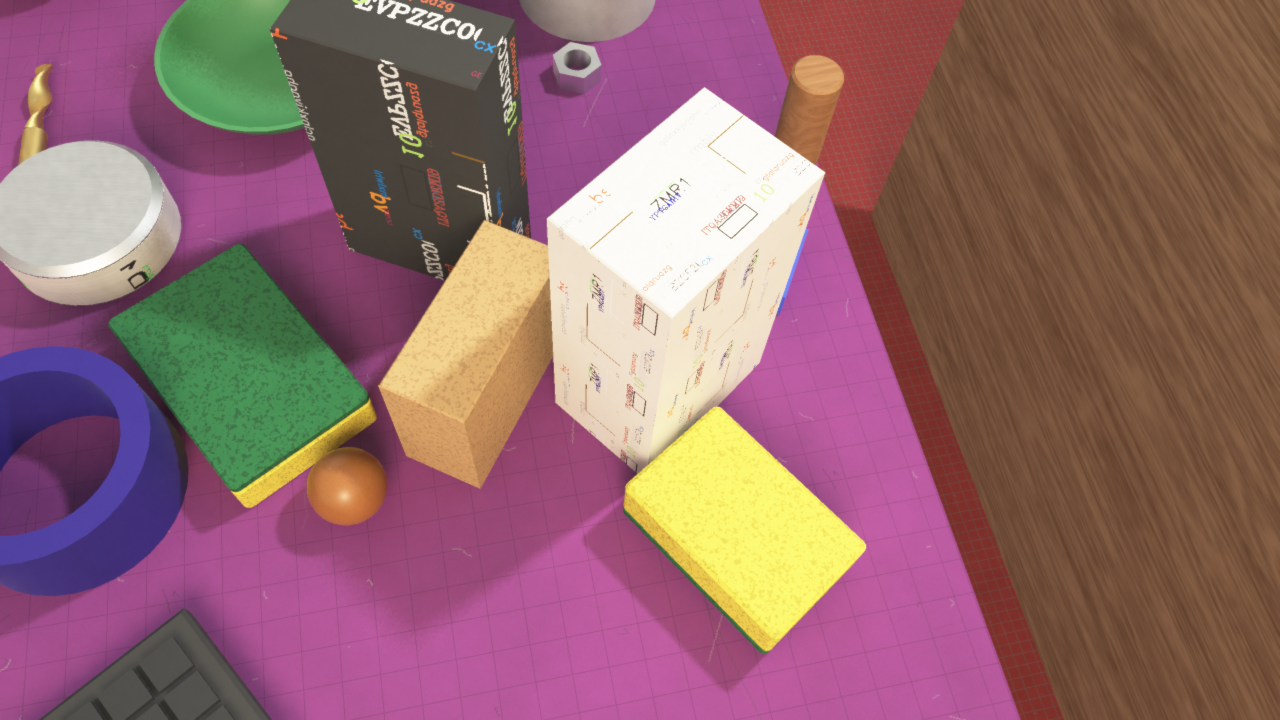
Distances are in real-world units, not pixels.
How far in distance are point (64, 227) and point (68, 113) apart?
0.378 ft

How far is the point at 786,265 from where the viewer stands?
42.7 centimetres

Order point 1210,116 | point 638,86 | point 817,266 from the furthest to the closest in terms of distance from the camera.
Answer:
point 1210,116, point 638,86, point 817,266

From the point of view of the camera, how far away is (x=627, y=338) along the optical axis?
38.4 cm

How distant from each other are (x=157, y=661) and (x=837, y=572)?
0.952ft

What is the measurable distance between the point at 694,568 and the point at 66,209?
1.170ft

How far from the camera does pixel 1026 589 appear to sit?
1.09 metres

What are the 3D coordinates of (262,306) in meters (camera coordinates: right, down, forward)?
(-0.184, -0.026, 0.487)

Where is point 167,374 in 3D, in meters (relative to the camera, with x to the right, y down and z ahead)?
(-0.221, 0.007, 0.467)

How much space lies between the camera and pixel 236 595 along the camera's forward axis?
449 mm

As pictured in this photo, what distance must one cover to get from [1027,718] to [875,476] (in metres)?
0.71

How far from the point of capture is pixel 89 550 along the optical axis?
0.42 m

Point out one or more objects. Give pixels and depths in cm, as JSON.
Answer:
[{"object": "cylinder", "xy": [809, 105], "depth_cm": 50.7}]

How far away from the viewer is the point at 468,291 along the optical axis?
0.44m

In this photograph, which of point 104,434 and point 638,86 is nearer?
point 104,434

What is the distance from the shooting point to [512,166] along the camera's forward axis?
18.46 inches

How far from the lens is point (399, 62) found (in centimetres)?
39.3

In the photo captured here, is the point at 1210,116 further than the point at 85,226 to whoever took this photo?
Yes
